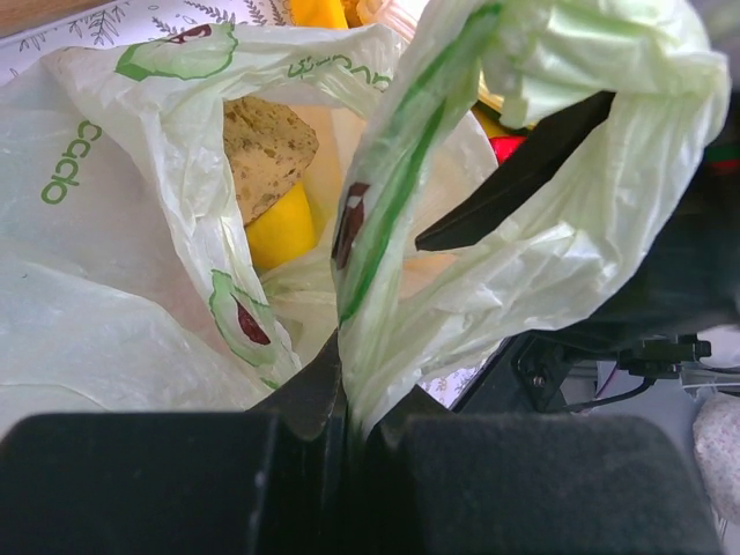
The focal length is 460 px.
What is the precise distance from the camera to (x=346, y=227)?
0.093 m

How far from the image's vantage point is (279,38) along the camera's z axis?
0.163m

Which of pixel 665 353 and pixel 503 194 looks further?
pixel 665 353

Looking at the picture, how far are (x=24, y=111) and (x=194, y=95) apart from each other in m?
0.159

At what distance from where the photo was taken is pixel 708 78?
8.1 centimetres

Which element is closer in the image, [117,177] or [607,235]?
[607,235]

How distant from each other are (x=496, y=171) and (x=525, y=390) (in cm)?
36.5

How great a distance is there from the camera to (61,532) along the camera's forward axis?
0.093 feet

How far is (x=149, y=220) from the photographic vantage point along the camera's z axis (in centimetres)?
27.1

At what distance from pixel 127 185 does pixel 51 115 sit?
5.0 cm

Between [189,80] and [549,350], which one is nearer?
[189,80]

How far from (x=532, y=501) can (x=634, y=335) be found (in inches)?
5.47

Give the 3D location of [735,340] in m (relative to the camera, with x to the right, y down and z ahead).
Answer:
(0.308, 0.048, 0.368)

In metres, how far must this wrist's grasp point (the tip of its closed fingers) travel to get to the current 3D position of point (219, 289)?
0.049

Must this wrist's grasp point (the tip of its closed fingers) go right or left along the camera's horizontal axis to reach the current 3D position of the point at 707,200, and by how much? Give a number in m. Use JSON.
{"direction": "right", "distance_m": 0.083}

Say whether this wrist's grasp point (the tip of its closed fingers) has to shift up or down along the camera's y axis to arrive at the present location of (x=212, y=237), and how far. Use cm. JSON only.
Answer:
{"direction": "up", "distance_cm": 3.3}

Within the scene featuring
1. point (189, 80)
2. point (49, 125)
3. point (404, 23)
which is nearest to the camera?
point (189, 80)

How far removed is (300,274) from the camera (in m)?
0.275

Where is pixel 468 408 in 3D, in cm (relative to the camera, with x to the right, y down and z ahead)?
(10.1, 11.9, 42.3)

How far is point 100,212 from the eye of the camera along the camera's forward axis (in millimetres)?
257

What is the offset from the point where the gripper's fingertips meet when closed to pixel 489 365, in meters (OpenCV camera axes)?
(0.129, 0.065, 0.299)

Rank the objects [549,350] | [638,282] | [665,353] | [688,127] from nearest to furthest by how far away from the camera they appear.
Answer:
[688,127] < [638,282] < [665,353] < [549,350]

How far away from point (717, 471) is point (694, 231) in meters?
0.784

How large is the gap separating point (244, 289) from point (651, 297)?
0.125m

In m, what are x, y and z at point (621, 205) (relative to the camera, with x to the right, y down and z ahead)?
(0.050, -0.015, 0.086)

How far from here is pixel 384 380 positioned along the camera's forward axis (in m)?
0.086

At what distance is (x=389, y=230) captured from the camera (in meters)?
0.091
